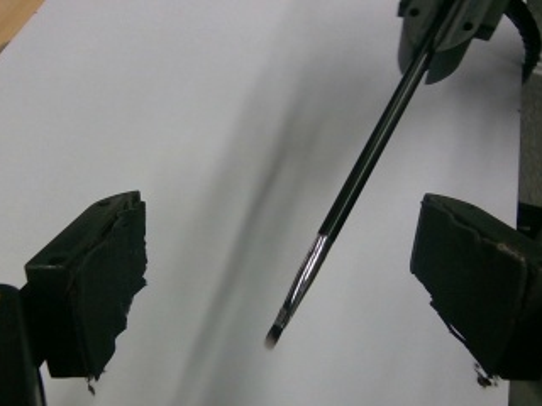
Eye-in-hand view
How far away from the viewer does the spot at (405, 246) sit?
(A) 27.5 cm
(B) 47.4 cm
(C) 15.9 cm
A
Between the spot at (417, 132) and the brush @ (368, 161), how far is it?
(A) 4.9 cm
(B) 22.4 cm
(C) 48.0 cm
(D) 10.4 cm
B
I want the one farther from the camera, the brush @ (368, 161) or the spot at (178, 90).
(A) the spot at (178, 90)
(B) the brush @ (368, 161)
A
